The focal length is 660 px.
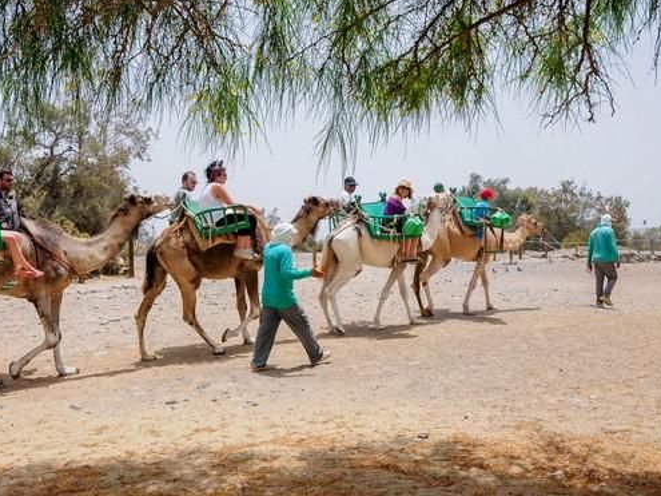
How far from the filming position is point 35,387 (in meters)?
7.21

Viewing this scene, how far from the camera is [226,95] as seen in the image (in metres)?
3.47

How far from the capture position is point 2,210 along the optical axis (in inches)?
286

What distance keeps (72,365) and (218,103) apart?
6.11 m

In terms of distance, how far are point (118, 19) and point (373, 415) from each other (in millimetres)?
3593

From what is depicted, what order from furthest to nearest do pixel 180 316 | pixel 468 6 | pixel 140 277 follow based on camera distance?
pixel 140 277, pixel 180 316, pixel 468 6

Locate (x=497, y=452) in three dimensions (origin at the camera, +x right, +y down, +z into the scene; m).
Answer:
(1.09, 1.34, 4.37)

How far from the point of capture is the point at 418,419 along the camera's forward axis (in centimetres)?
529

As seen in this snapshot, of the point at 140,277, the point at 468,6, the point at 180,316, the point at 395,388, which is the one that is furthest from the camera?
the point at 140,277

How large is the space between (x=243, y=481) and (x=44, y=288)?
4.71m

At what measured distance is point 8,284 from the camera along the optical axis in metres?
7.30

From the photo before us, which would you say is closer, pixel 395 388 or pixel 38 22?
pixel 38 22

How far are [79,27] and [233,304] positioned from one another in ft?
33.1

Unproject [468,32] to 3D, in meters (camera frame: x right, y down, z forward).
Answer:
(0.75, -1.18, 3.72)

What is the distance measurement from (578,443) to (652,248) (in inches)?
1345

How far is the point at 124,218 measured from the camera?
27.7 feet

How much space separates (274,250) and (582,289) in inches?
453

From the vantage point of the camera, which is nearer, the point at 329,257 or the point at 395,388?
the point at 395,388

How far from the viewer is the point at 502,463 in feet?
13.6

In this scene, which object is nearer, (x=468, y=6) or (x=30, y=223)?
(x=468, y=6)

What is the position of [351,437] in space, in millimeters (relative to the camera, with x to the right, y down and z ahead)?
(153, 1371, 4779)

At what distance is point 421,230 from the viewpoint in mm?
10162

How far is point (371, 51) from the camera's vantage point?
3641mm
